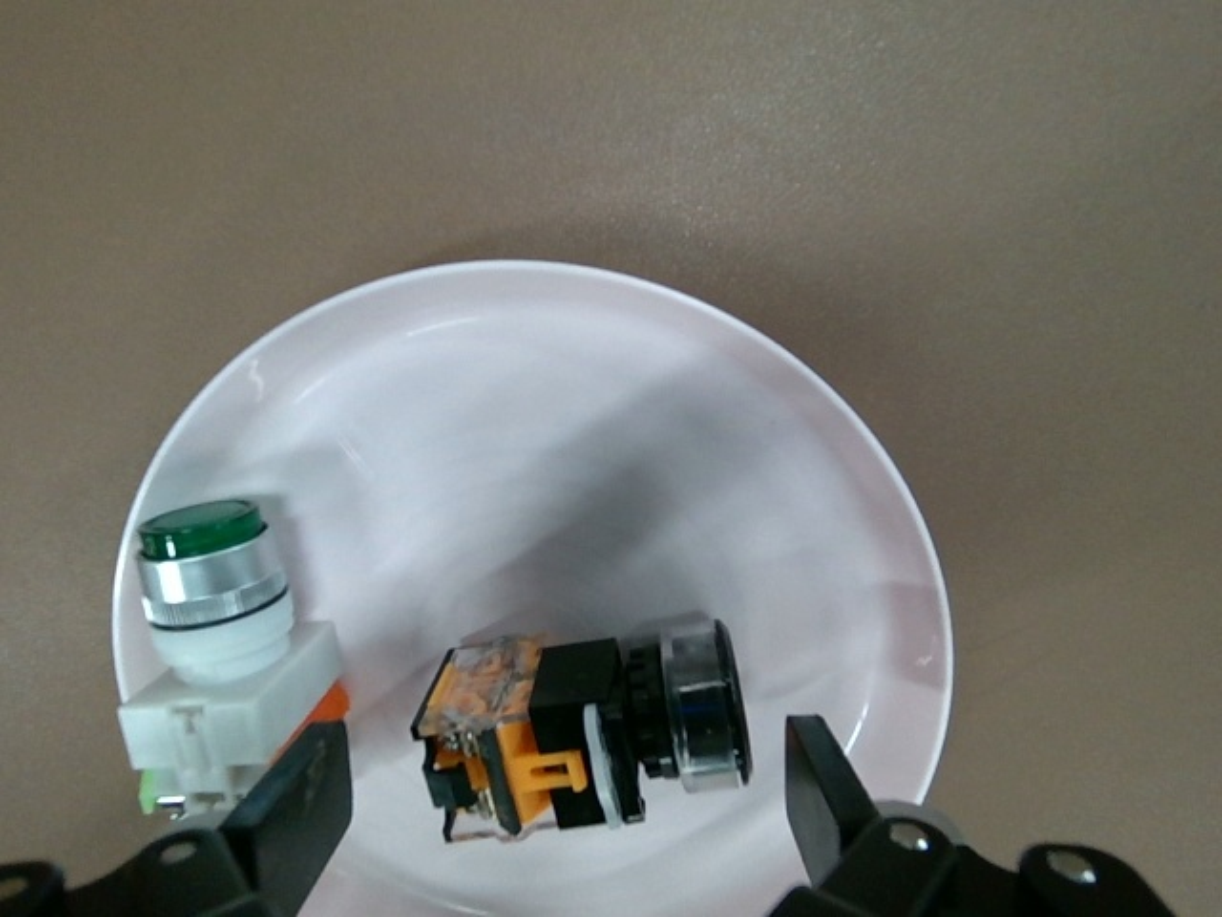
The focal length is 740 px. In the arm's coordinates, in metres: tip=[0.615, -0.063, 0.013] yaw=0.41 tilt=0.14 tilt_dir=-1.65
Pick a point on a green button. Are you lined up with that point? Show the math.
Green button: at (197, 530)
Spot straight below the gripper: (566, 730)
Gap right in the picture ≈ -0.072 m
Gap up in the picture ≈ 0.050 m
Picture right, in the arm's axes = (cos(yaw), sin(yaw)) = (cos(0.41), sin(0.41)) = (0.917, 0.399)
Picture up, in the arm's axes = (-sin(yaw), cos(yaw)) = (-0.399, 0.917)
Move = gap right · picture right + gap up · picture up = -0.072 · (0.917, 0.399) + 0.050 · (-0.399, 0.917) = (-0.086, 0.017) m
Goal = tip + move = (0.615, -0.063) + (-0.086, 0.017) = (0.529, -0.046) m
Length of the move = √((-0.086)² + 0.017²) = 0.088 m
Lined up (within 0.02 m)? 0.088 ≥ 0.02, so no
